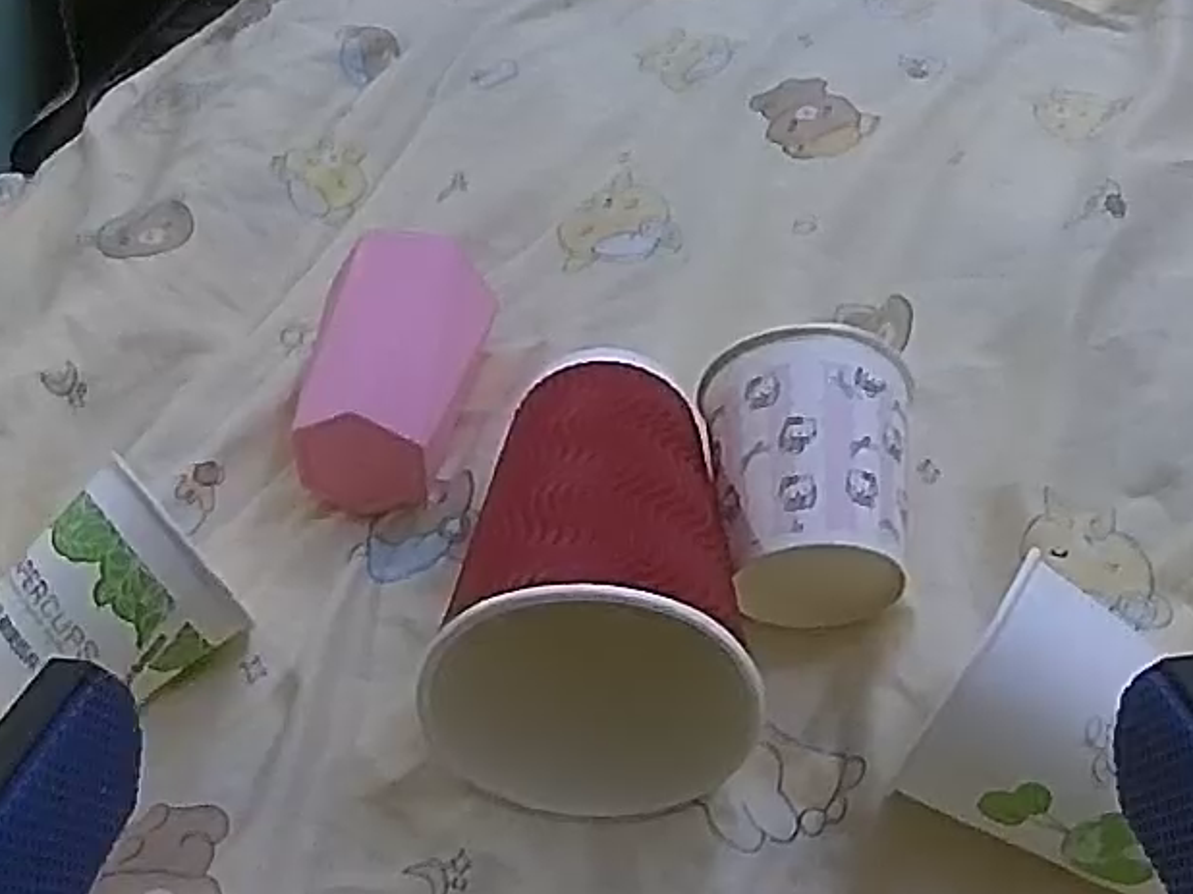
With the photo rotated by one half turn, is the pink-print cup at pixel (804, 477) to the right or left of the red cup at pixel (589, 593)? Left.
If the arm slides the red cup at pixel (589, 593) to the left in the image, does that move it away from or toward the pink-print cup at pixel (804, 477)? Away from.
